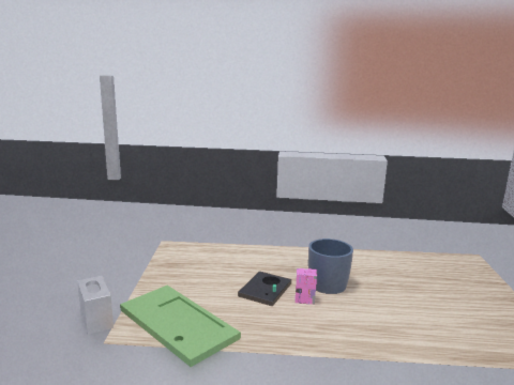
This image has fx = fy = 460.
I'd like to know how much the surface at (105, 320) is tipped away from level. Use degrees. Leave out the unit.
90

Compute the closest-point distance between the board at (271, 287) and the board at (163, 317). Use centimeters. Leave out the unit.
7

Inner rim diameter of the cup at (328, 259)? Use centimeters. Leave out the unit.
6

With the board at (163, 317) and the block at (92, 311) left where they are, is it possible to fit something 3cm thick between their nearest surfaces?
no

